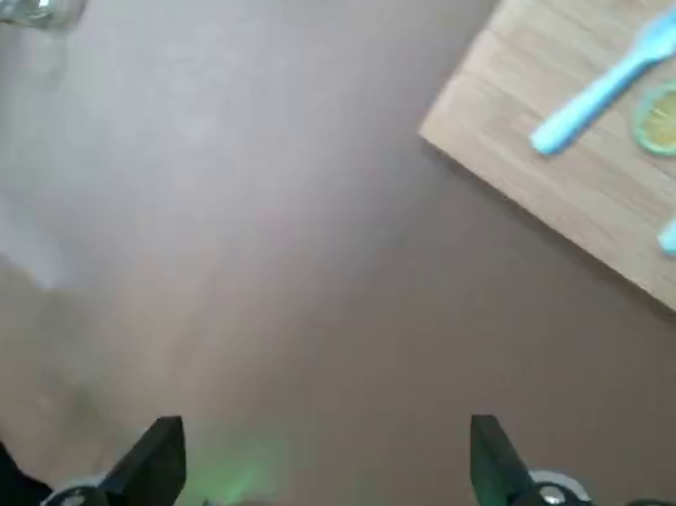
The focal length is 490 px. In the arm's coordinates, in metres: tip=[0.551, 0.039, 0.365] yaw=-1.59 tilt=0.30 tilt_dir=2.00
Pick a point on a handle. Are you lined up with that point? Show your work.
Handle: at (563, 125)
Going straight down, the gripper lands at: (444, 221)
Error right in the picture ≈ 0.103 m
Error up in the picture ≈ 0.093 m
Picture right, in the arm's axes = (cos(yaw), sin(yaw)) = (cos(-1.59), sin(-1.59)) = (-0.019, -1.000)
Picture up, in the arm's axes = (-sin(yaw), cos(yaw)) = (1.000, -0.019)
Move = error right · picture right + error up · picture up = 0.103 · (-0.019, -1.000) + 0.093 · (1.000, -0.019) = (0.091, -0.105) m
New position = tip + move = (0.551, 0.039) + (0.091, -0.105) = (0.642, -0.066) m
Distance to move = √(0.091² + (-0.105)²) = 0.139 m
Lined up (within 0.02 m)? 0.139 ≥ 0.02, so no
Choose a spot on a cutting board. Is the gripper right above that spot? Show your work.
Cutting board: at (577, 4)
Going straight down, the gripper lands at: (444, 221)
Error right in the picture ≈ 0.107 m
Error up in the picture ≈ 0.192 m
Picture right, in the arm's axes = (cos(yaw), sin(yaw)) = (cos(-1.59), sin(-1.59)) = (-0.019, -1.000)
Picture up, in the arm's axes = (-sin(yaw), cos(yaw)) = (1.000, -0.019)
Move = error right · picture right + error up · picture up = 0.107 · (-0.019, -1.000) + 0.192 · (1.000, -0.019) = (0.190, -0.111) m
New position = tip + move = (0.551, 0.039) + (0.190, -0.111) = (0.741, -0.072) m
Distance to move = √(0.190² + (-0.111)²) = 0.220 m
Lined up (within 0.02 m)? 0.220 ≥ 0.02, so no
